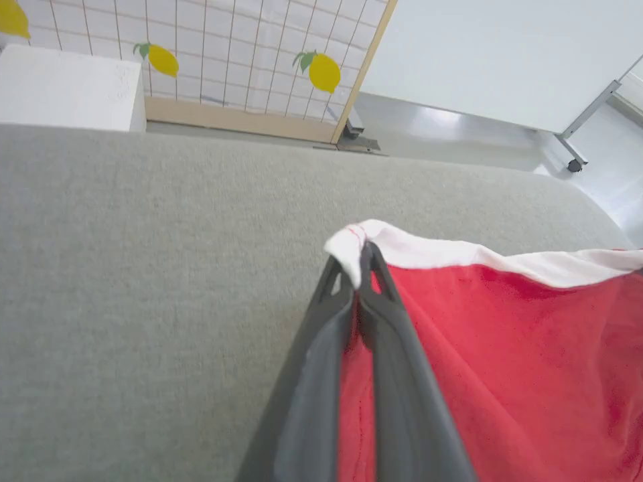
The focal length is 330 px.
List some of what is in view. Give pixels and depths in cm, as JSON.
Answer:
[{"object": "floor", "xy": [453, 121], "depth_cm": 127.5}]

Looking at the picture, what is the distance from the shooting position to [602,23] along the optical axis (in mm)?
959

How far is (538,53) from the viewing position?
3.325 feet

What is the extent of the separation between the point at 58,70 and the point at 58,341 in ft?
2.04

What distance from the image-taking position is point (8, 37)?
21.85 inches

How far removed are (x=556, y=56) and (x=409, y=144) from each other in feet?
1.98

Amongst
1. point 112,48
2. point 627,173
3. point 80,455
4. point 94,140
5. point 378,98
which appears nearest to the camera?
point 80,455

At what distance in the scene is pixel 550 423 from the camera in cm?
18.6

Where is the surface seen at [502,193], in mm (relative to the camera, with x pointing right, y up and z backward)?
(230, 61, -399)

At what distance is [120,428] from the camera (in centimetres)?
15.2

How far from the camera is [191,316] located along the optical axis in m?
0.19

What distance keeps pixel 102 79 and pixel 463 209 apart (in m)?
0.65

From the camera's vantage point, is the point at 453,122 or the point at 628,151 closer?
the point at 453,122

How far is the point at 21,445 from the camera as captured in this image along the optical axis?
0.453ft

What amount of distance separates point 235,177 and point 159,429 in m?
0.18

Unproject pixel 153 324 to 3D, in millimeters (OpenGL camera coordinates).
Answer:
(-90, -45, -182)

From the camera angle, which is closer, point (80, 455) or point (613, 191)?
point (80, 455)

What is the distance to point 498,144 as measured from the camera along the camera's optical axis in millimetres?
1298
